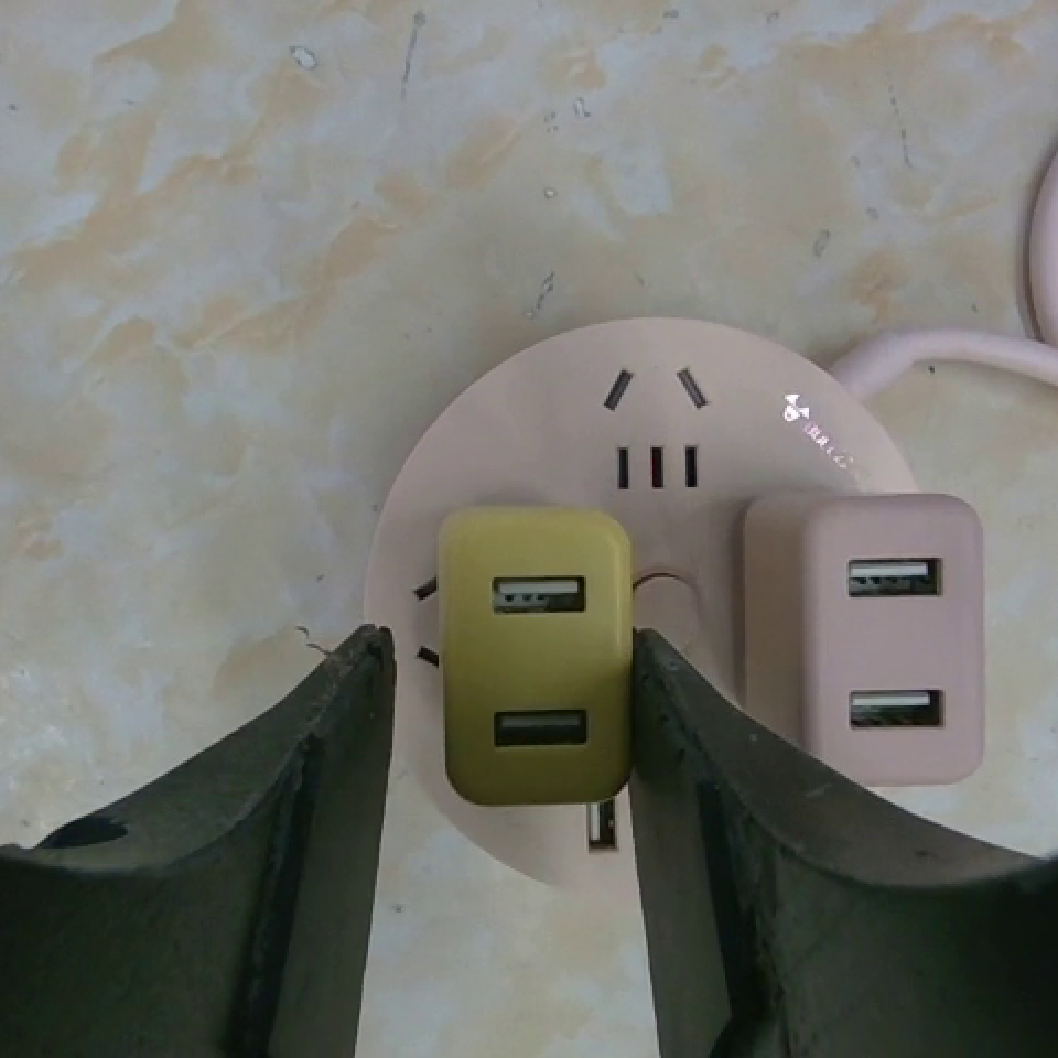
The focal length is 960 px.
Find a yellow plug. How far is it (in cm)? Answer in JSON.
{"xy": [534, 560], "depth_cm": 12.5}
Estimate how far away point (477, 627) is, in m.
0.124
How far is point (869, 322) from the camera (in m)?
0.205
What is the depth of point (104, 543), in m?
0.193
